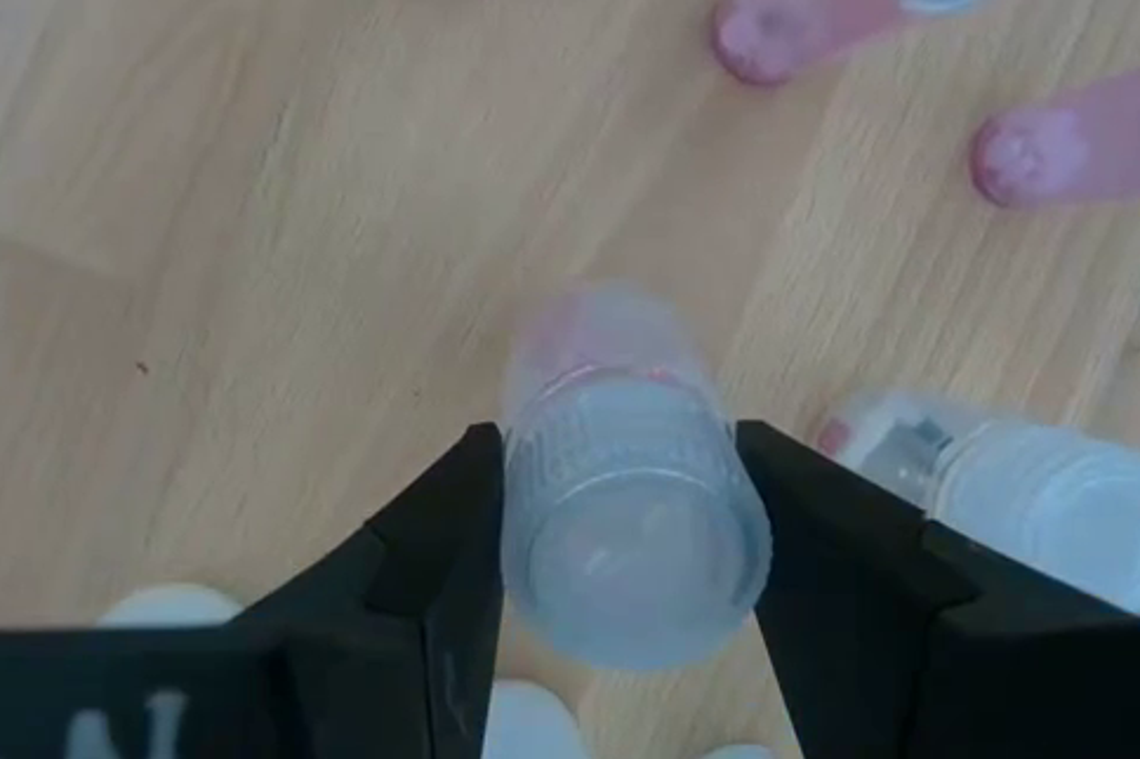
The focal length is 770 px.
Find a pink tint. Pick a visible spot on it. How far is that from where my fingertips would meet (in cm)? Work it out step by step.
Where the fingertips would meet: pixel (622, 472), depth ≈ 10.9 cm
Pink tint: pixel (1115, 142), depth ≈ 13.9 cm
Forward = object depth - fingertip depth = 13.9 - 10.9 = 3.0 cm
Right of the fingertips ≈ 9.3 cm
Down from the fingertips ≈ -5.5 cm
Distance = sqrt(forward^2 + right^2 + down^2) = sqrt(3.0^2 + 9.3^2 + (-5.5)^2) = 11.2 cm
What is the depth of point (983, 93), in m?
0.173
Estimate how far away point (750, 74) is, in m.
0.160
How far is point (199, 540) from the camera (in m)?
0.150
